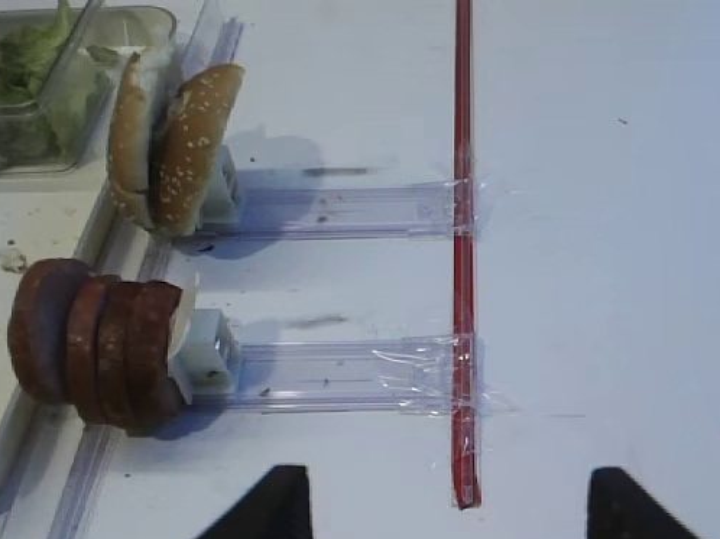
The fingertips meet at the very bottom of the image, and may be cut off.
closest to fingertips? the meat patties @ (93, 359) / the red strip @ (463, 247)
Reply in plain English.
Between the meat patties @ (93, 359) and the red strip @ (463, 247), my fingertips are closest to the meat patties.

